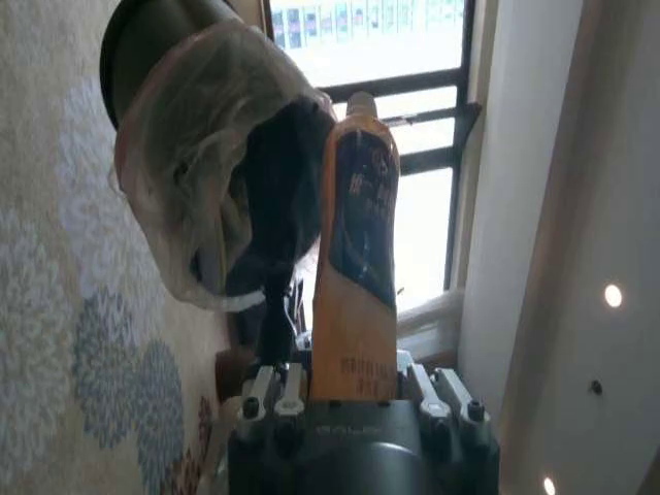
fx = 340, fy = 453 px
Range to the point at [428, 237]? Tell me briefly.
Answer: Estimated at 3.80 m.
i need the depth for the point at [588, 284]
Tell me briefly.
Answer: Roughly 2.27 m.
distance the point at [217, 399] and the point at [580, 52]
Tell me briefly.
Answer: It's about 2.55 m.
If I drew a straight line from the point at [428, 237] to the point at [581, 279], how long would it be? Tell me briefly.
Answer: Close to 1.64 m.
